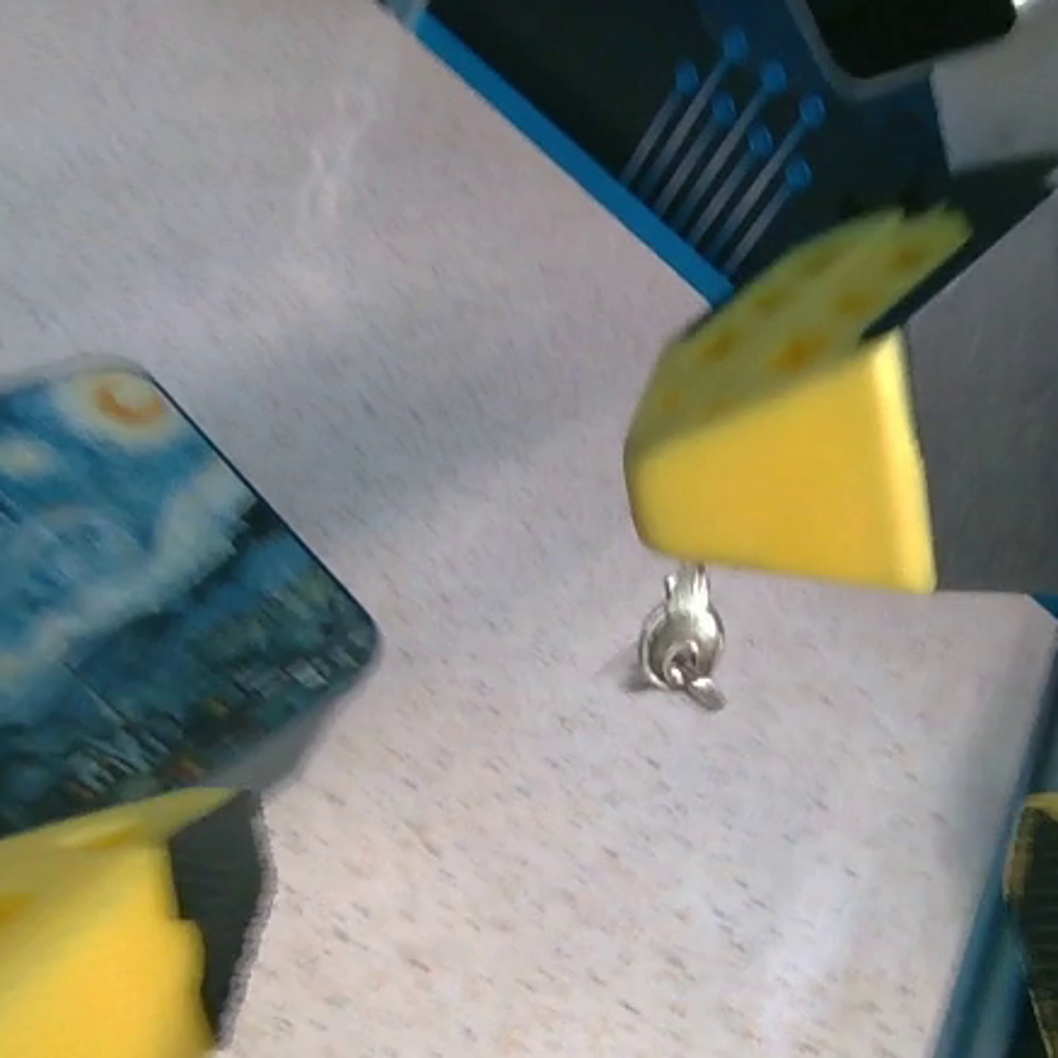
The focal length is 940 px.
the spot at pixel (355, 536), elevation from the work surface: 0.0 cm
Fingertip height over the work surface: 22.3 cm
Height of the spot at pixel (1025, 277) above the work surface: 26.8 cm
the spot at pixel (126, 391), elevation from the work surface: 7.5 cm
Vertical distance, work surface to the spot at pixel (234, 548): 7.4 cm
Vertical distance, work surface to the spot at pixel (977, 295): 26.5 cm
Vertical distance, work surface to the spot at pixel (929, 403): 25.4 cm
